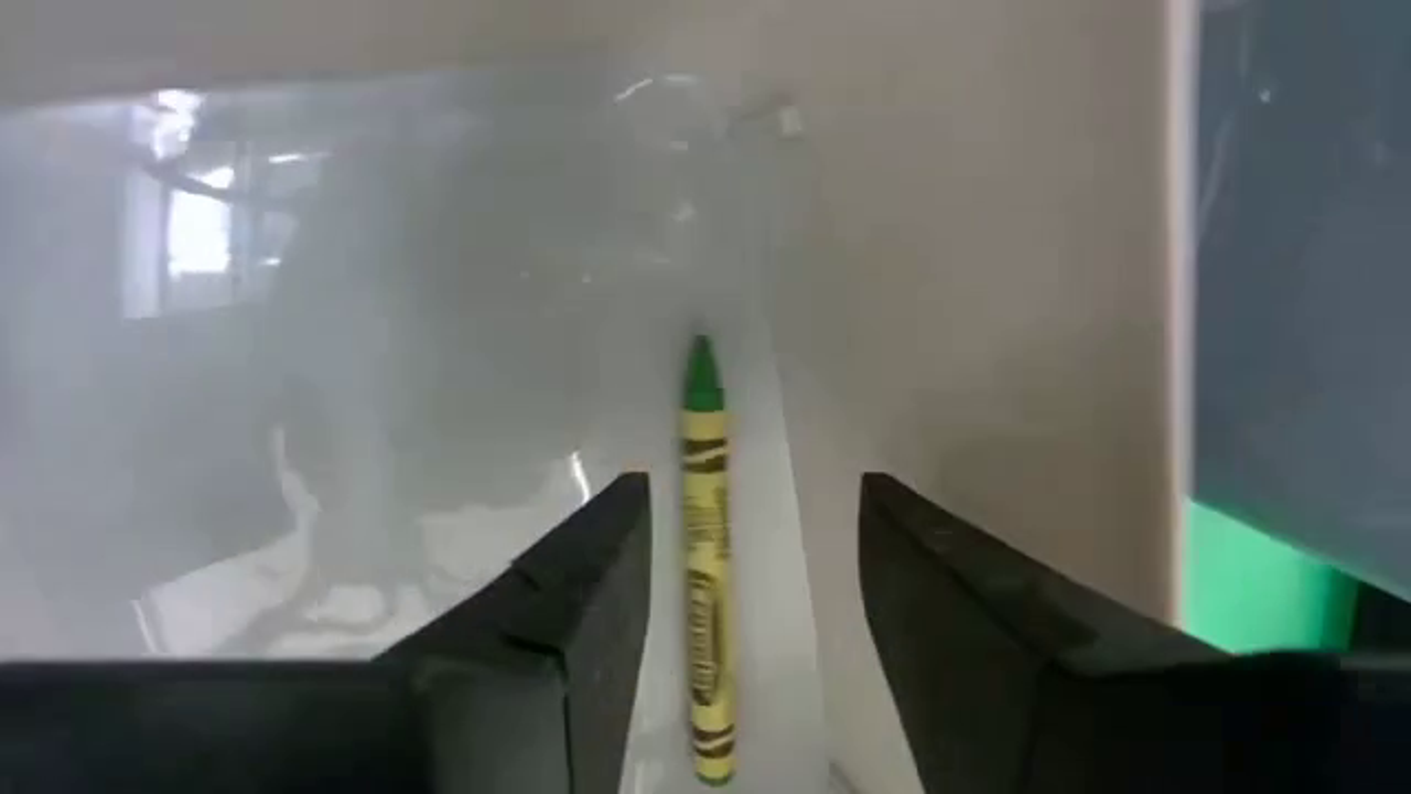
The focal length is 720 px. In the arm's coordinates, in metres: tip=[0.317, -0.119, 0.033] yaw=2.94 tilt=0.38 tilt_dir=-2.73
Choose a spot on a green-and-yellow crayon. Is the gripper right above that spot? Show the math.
Green-and-yellow crayon: at (704, 550)
Where the gripper would land: (715, 471)
Gap right in the image ≈ -0.002 m
Gap up in the image ≈ -0.015 m
Image right, in the arm's axes = (cos(yaw), sin(yaw)) = (cos(2.94), sin(2.94)) = (-0.980, 0.200)
Image up, in the arm's axes = (-sin(yaw), cos(yaw)) = (-0.200, -0.980)
Move = gap right × image right + gap up × image up = -0.002 × (-0.980, 0.200) + (-0.015) × (-0.200, -0.980) = (0.005, 0.014) m
New position = tip + move = (0.317, -0.119) + (0.005, 0.014) = (0.322, -0.105) m
Distance to move = √(0.005² + 0.014²) = 0.015 m
Lined up (within 0.02 m)? 0.015 < 0.02, so yes
